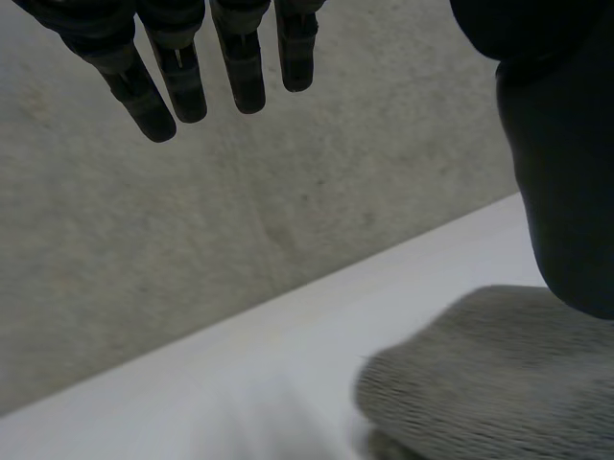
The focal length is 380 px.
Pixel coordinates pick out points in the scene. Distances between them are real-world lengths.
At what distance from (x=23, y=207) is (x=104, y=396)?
0.954 feet

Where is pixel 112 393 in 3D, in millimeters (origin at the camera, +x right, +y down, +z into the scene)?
(-254, 209, 486)

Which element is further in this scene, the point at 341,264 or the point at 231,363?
the point at 341,264

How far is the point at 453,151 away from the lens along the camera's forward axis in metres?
0.797

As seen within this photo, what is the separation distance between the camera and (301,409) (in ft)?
1.071

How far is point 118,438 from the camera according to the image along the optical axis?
0.373 m

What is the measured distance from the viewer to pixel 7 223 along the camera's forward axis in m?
0.528

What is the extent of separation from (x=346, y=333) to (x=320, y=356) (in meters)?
0.049

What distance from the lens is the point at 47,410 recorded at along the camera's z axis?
1.657 feet

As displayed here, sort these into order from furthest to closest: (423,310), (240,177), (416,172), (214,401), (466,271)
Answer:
(416,172), (240,177), (466,271), (423,310), (214,401)

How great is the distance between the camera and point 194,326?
0.624 metres

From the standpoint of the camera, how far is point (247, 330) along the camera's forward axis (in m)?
0.559

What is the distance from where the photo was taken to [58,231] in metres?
0.550

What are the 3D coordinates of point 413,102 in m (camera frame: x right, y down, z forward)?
(0.214, -0.265, 0.757)

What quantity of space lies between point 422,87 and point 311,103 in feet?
0.817

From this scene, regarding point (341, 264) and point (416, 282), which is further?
point (341, 264)

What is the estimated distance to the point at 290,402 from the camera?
1.120 feet

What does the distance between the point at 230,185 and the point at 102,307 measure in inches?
10.89

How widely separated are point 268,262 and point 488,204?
51.6cm

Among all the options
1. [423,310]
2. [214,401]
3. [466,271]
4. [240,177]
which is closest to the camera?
[214,401]

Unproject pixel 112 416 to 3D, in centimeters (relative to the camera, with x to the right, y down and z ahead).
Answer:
(-22.1, 20.8, 42.3)

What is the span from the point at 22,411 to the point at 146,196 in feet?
1.151

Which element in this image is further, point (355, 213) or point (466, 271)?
point (355, 213)
